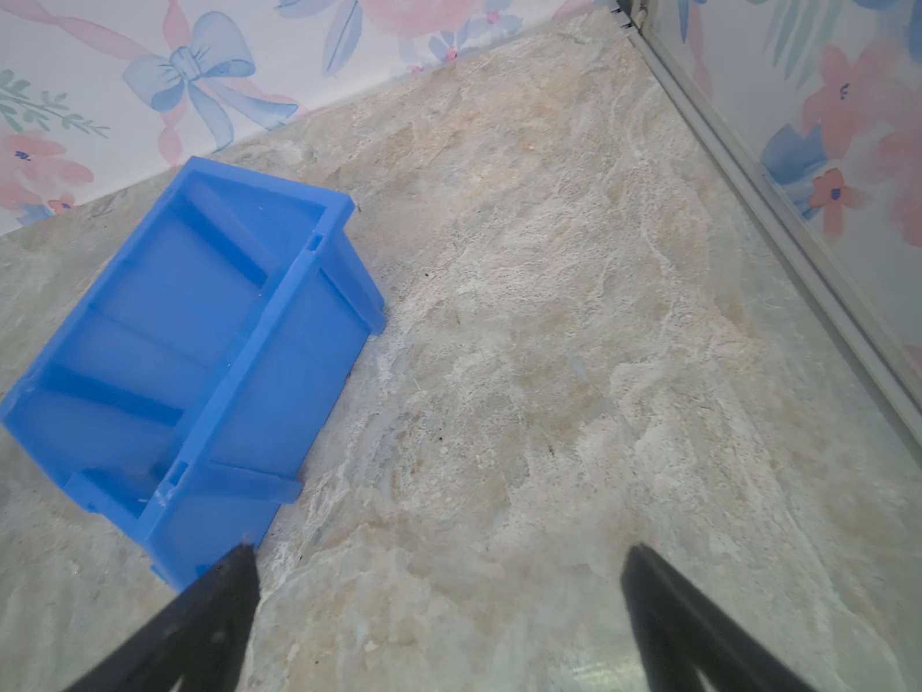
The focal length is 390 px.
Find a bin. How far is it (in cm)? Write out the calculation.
Position in the image: (282, 359)
Edges: (98, 514), (346, 195)
Apparent span = sqrt((346 - 98)^2 + (514 - 195)^2) = 404 px
Physical span ≈ 24.8 cm
Distance = focal length * physical span / apparent span = 390 * 24.8 / 404 = 23.9 cm
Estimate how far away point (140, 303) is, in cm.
28.3
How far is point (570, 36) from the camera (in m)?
0.42
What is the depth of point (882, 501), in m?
0.22
